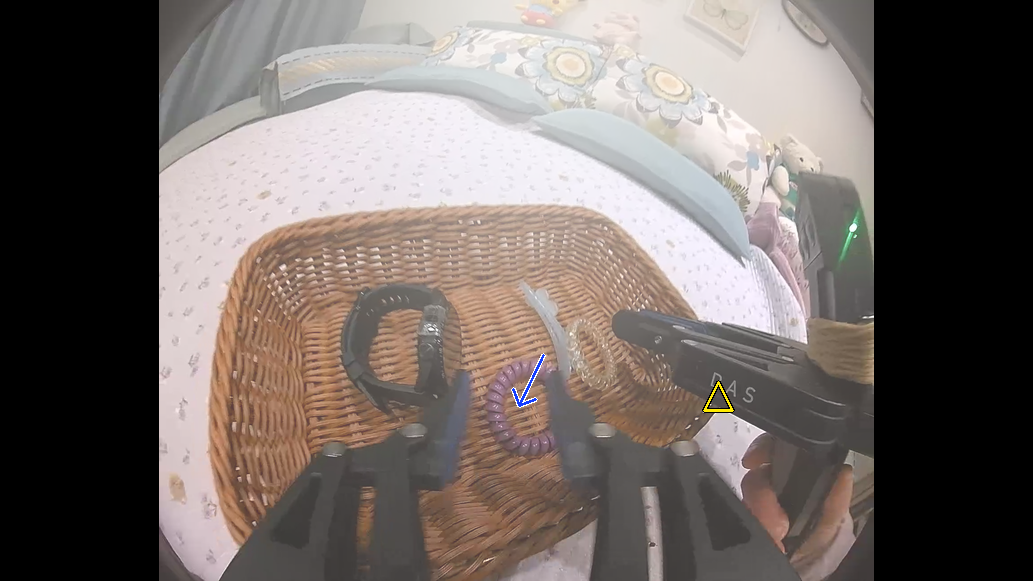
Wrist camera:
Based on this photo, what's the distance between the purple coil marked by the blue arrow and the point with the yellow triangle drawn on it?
Roughly 105mm.
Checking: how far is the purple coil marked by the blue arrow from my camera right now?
Roughly 149mm.
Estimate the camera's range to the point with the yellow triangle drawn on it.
Roughly 73mm.
